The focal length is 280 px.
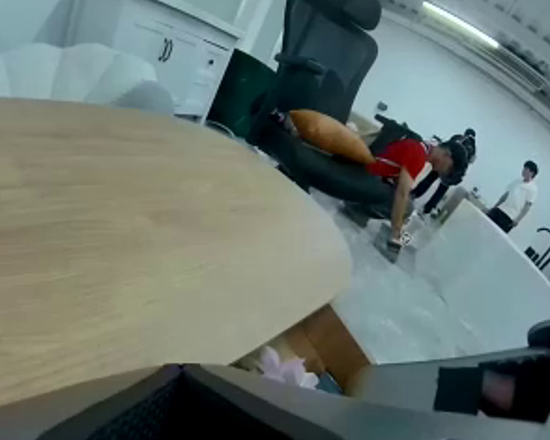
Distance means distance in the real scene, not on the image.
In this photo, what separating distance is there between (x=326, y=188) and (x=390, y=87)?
4.592 m

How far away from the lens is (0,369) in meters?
0.088

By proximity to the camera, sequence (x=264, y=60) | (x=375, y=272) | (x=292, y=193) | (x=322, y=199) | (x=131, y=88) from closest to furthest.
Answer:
(x=292, y=193) → (x=131, y=88) → (x=375, y=272) → (x=322, y=199) → (x=264, y=60)

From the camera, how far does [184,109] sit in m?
1.711

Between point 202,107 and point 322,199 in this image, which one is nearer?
point 202,107

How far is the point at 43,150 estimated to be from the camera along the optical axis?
0.795 ft

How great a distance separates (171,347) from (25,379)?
91mm

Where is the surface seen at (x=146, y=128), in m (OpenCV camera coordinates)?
(-0.210, -0.162, 0.437)

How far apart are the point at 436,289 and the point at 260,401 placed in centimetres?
224.2

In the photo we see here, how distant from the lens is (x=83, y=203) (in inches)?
8.57

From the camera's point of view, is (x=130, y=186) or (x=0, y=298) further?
(x=130, y=186)

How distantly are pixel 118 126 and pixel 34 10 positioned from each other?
1306mm

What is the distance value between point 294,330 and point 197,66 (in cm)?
166.2

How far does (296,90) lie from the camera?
3.827ft

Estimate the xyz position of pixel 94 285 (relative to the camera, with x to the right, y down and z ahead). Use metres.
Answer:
(-0.121, 0.046, 0.163)

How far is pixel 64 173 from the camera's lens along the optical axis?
23.4cm

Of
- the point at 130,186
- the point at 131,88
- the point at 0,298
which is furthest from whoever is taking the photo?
the point at 131,88

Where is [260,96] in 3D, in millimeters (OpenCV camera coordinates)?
(-37, -491, 1102)

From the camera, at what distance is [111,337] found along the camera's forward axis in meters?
0.144

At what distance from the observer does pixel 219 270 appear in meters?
0.251

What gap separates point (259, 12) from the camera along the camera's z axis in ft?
8.011

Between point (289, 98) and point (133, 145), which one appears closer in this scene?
point (133, 145)

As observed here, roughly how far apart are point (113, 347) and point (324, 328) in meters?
0.305
